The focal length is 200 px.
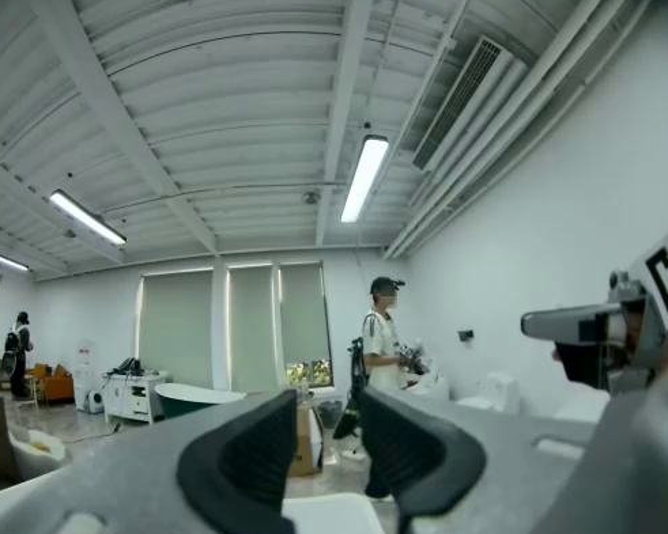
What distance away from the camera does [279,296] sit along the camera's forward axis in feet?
10.468

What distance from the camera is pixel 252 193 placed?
2.212 meters

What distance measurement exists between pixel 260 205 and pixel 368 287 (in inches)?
82.34

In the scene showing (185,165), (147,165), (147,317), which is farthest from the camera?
(147,317)

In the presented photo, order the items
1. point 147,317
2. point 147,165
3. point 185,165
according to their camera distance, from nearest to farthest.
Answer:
1. point 147,165
2. point 185,165
3. point 147,317

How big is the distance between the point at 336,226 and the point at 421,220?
121.4 centimetres

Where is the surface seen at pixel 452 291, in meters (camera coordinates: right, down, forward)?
(1.564, 0.301, 2.527)

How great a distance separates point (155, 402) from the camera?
6.335ft

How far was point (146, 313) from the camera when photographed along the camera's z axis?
8.722ft

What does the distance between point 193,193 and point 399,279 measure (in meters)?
3.213

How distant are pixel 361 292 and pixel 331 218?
51.46 inches

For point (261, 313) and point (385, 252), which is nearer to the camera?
point (261, 313)

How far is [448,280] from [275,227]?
8.368 feet

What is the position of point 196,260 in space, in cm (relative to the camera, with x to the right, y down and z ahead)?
(-234.5, -15.5, 311.7)

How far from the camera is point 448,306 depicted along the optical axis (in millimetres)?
2600

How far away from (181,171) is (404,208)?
9.096 feet

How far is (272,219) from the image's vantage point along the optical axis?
2757 mm

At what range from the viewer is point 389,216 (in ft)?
9.964

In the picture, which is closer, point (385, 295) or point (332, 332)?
point (385, 295)

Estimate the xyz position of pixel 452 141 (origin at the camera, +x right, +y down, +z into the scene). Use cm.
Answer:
(104.3, -111.5, 156.9)

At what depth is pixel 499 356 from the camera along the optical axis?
171.7cm

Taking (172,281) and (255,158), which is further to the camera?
(172,281)

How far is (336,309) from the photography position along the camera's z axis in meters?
3.242
